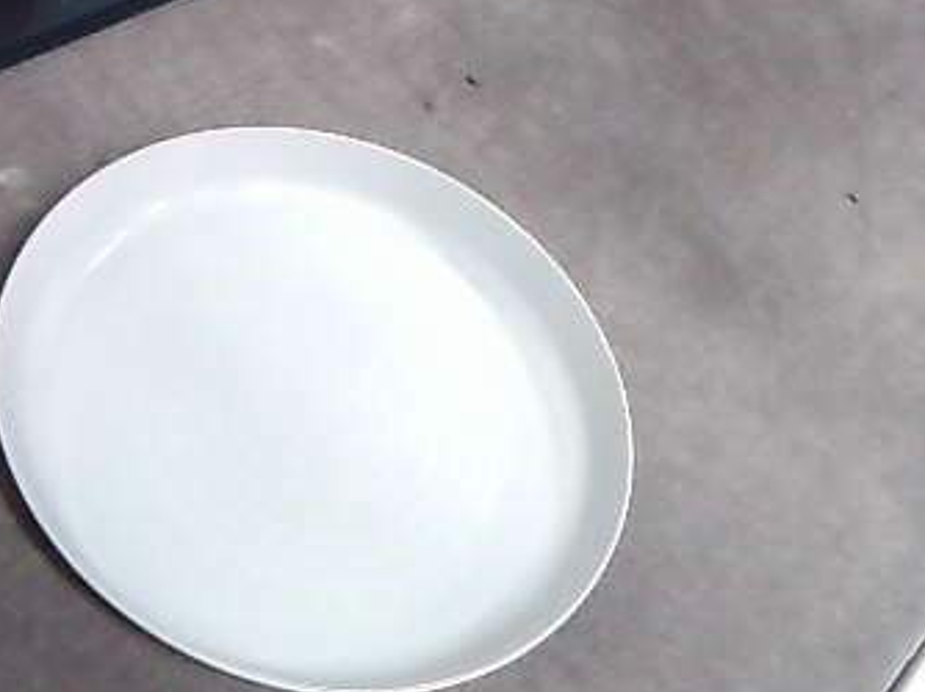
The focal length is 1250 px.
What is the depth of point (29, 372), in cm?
33.7
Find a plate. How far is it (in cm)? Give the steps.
Pixel: (311, 405)
Edge pixels: (15, 264), (607, 560)
Size in the image = √((607 − 15)² + (560 − 264)²) = 662 px
True size ≈ 18.7 cm
Distance = focal length × true size ÷ size in the image = 1250 × 18.7 ÷ 662 = 35.3 cm
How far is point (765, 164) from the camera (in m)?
0.51
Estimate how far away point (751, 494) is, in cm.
43.1
